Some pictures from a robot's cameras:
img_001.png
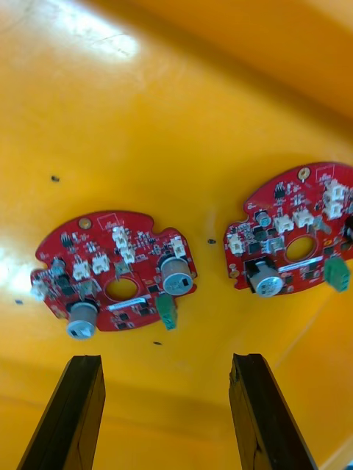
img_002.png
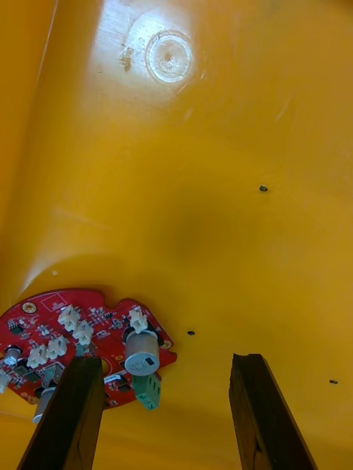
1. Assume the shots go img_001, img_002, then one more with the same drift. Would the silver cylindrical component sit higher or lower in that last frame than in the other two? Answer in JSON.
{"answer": "lower"}
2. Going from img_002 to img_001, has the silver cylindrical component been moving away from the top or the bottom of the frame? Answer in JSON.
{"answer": "the bottom"}
